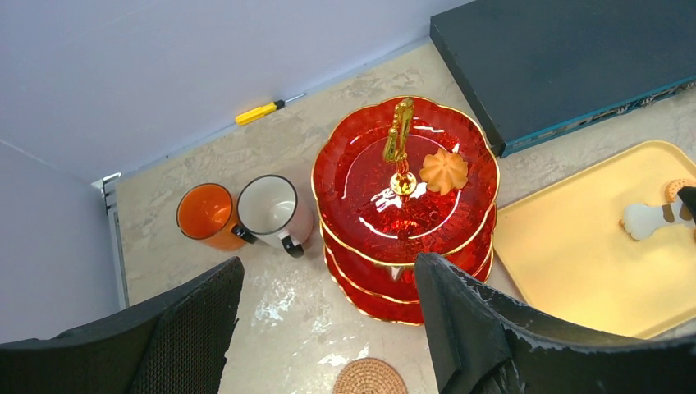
The camera depth at the yellow screwdriver at (272, 107) is 66.6 centimetres.
The z-distance from the camera to the orange mug at (206, 211) is 55.3 centimetres.
Measured across, the white mug at (272, 213) comes to 11.3 centimetres.
